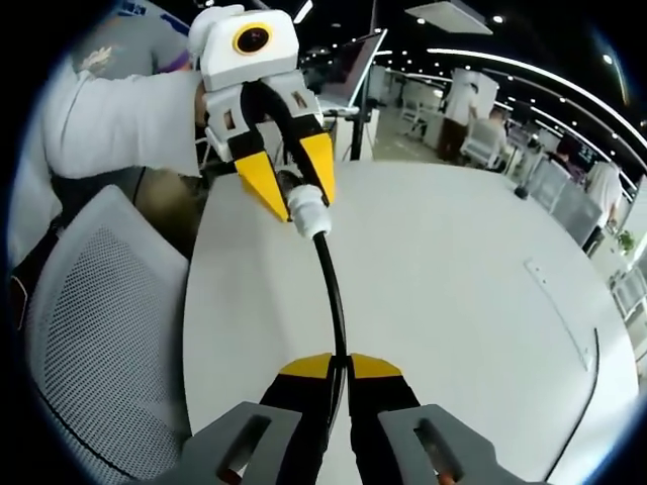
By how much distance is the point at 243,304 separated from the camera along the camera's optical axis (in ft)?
0.744

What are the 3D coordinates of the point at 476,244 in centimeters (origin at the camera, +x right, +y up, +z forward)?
(27.2, 1.5, 33.9)

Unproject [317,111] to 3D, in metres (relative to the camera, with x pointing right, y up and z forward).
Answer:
(-0.010, 0.101, 0.131)

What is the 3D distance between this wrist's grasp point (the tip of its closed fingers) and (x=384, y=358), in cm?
9.6

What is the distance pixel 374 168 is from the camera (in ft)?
1.733

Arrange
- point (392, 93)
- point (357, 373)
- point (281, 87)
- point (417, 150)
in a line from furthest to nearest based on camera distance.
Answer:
point (392, 93) > point (417, 150) > point (281, 87) > point (357, 373)

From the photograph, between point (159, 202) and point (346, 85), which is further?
point (346, 85)

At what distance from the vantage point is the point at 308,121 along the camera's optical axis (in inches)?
5.03

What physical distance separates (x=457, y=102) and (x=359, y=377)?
356.5 cm

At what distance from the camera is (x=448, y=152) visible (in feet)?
9.163

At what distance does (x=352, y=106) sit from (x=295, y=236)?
367 mm

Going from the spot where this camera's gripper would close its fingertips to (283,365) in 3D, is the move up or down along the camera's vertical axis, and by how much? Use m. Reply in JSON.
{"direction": "down", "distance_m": 0.047}

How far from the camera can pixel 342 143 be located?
1.776m

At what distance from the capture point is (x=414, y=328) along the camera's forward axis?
219mm

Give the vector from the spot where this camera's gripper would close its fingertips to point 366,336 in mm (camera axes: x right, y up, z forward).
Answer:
(32, -27, 86)

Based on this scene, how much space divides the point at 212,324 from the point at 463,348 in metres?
0.288

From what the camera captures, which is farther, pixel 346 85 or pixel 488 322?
pixel 346 85

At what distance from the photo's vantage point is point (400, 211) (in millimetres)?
386

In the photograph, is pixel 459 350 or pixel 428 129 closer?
pixel 459 350

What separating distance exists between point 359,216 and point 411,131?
4219mm

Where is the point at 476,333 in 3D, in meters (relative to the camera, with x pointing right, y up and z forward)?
(0.182, -0.103, 0.211)

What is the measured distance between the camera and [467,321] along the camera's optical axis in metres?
0.224

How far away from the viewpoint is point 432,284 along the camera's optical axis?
26.6 cm

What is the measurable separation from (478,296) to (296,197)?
284 millimetres

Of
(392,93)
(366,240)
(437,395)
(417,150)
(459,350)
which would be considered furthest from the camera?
(392,93)

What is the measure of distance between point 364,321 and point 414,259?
0.430ft

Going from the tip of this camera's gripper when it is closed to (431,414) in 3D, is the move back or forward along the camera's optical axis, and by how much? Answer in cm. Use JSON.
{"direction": "back", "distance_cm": 7.8}
